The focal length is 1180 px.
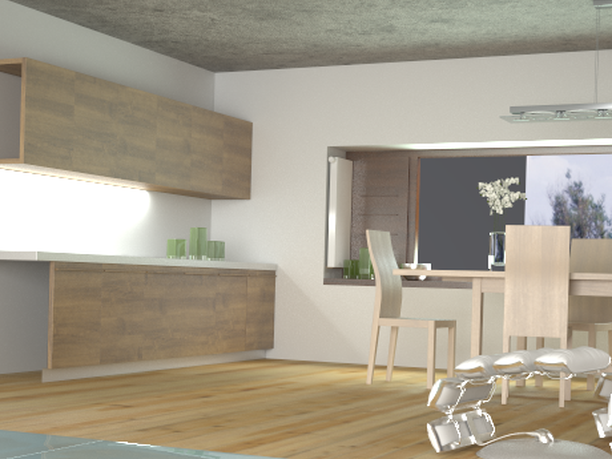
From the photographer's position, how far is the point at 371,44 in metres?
8.93

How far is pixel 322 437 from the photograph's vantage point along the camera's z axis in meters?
5.04

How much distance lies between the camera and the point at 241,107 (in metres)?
10.2

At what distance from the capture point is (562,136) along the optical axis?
903 cm

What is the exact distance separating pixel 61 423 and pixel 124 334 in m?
2.65

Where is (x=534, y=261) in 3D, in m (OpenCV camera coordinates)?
(1.29, 0.18, 6.69)

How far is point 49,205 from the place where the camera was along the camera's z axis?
8159 mm

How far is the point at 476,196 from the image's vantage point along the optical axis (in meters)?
9.72

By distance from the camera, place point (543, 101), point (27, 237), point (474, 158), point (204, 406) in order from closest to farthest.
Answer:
point (204, 406), point (27, 237), point (543, 101), point (474, 158)

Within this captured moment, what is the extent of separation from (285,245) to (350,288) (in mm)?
694

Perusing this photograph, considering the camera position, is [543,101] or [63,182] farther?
[543,101]

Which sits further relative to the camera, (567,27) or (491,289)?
(567,27)

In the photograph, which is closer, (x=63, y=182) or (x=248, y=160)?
(x=63, y=182)

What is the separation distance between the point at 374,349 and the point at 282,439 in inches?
112

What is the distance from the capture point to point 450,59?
371 inches

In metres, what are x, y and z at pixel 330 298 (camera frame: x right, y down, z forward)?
(0.20, 0.57, 9.75)

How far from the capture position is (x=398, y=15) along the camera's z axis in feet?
26.0

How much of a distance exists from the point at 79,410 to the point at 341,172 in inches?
181

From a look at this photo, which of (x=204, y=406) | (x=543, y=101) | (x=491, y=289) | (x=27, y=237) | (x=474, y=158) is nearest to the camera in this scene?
(x=204, y=406)

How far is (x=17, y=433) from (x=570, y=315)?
180 inches

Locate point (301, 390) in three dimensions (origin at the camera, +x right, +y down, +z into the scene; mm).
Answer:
(-29, 981, 7144)

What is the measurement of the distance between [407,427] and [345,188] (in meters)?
4.69

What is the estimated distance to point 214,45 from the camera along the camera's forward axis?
9.12 meters
